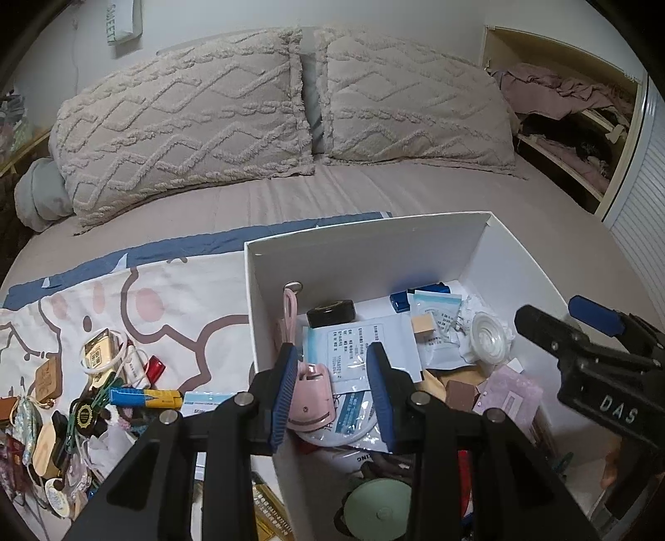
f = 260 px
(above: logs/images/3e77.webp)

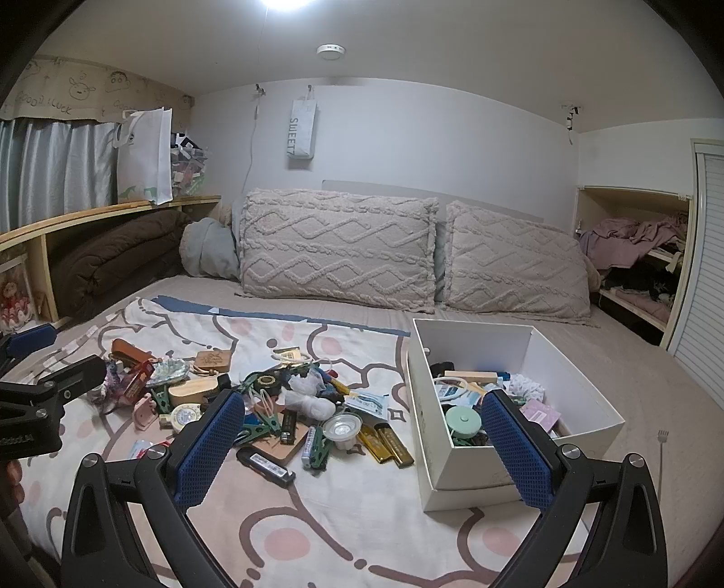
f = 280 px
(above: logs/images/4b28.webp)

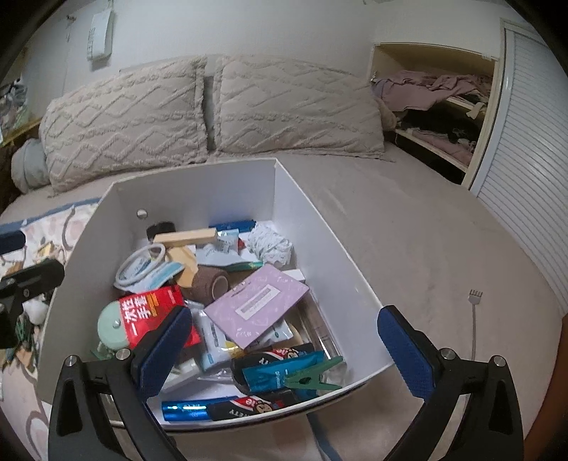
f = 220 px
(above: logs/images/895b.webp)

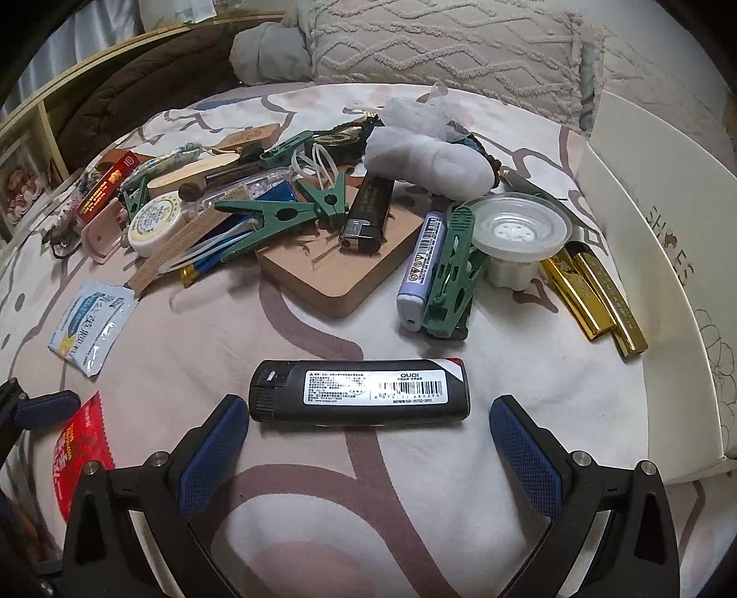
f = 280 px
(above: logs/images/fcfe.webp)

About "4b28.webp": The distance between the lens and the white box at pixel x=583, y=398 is 31.4 cm.
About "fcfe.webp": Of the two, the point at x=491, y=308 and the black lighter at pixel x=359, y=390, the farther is the point at x=491, y=308.
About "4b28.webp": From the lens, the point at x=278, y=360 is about 48.1 cm away.
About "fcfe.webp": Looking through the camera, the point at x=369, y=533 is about 7.2 cm away.
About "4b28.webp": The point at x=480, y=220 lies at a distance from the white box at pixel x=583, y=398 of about 73.4 cm.
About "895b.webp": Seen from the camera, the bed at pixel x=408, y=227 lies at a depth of 43.2 cm.
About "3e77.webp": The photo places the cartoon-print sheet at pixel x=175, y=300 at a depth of 26.7 cm.
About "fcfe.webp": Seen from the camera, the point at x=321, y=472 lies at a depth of 8.5 cm.
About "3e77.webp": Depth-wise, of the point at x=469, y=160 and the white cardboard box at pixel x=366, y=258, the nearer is the white cardboard box at pixel x=366, y=258.
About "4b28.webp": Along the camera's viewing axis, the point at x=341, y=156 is 118.1 cm out.
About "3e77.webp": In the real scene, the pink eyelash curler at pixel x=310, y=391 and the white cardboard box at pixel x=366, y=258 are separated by 13.4 cm, point to point.
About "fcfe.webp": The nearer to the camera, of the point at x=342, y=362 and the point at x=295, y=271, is the point at x=342, y=362.
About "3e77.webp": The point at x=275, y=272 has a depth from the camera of 22.9 cm.
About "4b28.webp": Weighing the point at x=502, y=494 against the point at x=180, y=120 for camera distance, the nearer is the point at x=502, y=494.
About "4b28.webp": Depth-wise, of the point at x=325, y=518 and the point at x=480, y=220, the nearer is the point at x=325, y=518.
